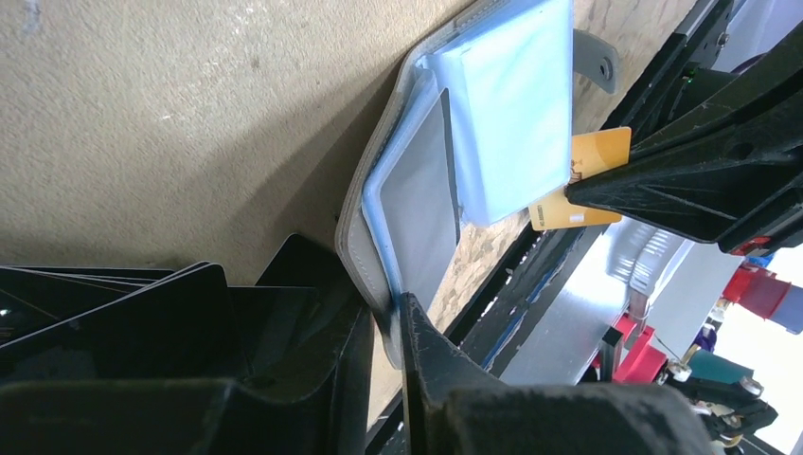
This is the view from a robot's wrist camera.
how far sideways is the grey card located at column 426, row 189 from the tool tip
1.5 cm right

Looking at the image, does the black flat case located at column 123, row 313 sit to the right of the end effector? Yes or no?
No

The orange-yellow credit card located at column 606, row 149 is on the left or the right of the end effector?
Right

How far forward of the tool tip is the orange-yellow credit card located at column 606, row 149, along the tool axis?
Roughly 8.8 cm

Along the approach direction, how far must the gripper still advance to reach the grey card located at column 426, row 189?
Roughly 3.1 cm

